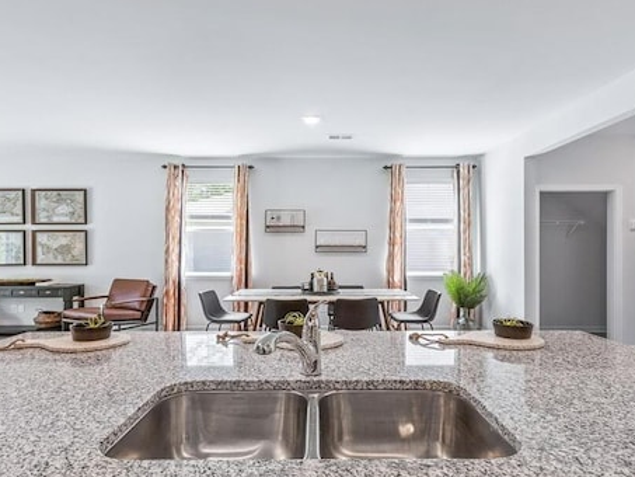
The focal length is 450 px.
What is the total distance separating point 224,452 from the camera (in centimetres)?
124

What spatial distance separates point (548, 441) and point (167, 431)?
36.7 inches

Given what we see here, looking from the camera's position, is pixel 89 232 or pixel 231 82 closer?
pixel 231 82

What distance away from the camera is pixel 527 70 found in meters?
3.26

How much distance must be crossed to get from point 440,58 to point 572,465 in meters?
2.80

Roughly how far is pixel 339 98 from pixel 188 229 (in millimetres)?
3473

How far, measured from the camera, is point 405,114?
14.1ft

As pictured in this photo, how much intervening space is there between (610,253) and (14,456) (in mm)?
6000

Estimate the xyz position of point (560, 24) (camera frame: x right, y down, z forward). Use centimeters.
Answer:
(139, -122, 256)

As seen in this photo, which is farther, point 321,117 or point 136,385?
point 321,117

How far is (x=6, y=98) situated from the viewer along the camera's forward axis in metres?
3.83

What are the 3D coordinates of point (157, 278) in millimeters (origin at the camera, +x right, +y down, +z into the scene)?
(-2268, 567, 6369)

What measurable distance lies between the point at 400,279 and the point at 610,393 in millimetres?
5069

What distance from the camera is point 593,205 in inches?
242

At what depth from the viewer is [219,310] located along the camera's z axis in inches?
202

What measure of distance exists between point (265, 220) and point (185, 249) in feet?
3.95

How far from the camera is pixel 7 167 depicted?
6.38 metres

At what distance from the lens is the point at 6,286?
5.90m

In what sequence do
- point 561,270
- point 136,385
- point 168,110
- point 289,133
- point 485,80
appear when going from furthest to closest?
point 561,270, point 289,133, point 168,110, point 485,80, point 136,385

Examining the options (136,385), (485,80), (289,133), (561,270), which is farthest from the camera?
(561,270)

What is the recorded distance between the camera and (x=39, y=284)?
6.12 m

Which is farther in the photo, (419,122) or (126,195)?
(126,195)

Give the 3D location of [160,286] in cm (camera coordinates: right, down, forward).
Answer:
(-222, 68, 634)
